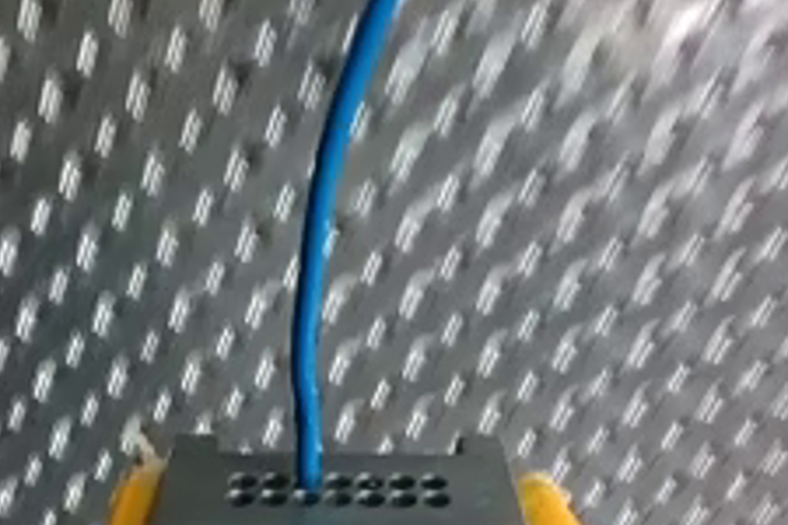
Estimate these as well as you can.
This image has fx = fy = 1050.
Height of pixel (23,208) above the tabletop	0 millimetres
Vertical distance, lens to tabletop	236 millimetres
